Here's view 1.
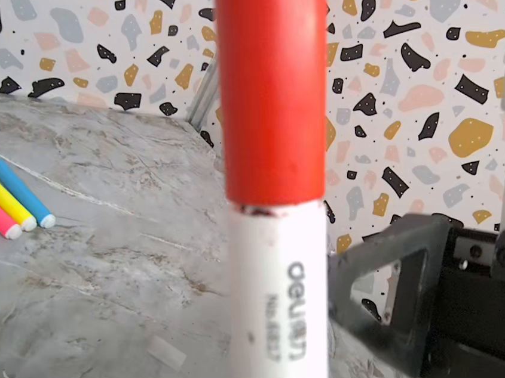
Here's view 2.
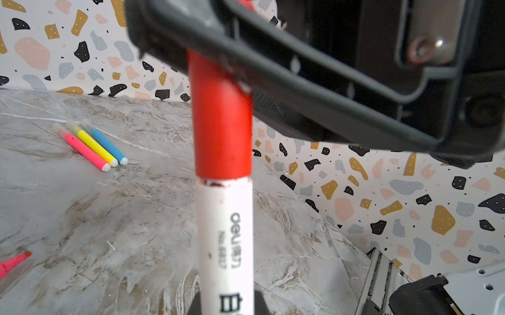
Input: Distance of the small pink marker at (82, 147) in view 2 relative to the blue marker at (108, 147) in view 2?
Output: approximately 40 mm
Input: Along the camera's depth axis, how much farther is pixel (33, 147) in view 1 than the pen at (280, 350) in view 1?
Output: approximately 484 mm
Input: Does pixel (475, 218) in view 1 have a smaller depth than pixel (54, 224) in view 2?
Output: no
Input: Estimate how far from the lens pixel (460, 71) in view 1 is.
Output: approximately 628 mm
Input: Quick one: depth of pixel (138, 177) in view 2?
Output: approximately 405 mm
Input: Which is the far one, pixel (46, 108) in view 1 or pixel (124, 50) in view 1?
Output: pixel (124, 50) in view 1
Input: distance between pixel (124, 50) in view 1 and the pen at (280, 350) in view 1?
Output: approximately 751 mm
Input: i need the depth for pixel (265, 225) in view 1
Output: approximately 59 mm
